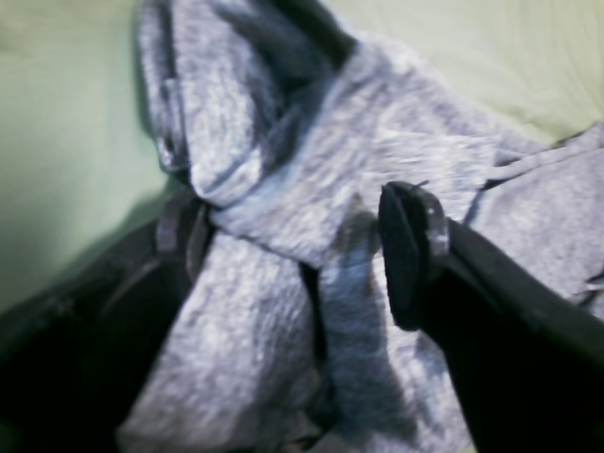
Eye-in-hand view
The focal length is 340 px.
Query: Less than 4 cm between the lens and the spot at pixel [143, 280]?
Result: no
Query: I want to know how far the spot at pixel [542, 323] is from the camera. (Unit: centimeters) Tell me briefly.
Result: 5.5 cm from the camera.
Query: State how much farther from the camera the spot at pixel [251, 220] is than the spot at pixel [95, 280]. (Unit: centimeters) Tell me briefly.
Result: About 3.5 cm.
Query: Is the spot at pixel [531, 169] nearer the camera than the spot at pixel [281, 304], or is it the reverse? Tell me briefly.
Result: the spot at pixel [281, 304]
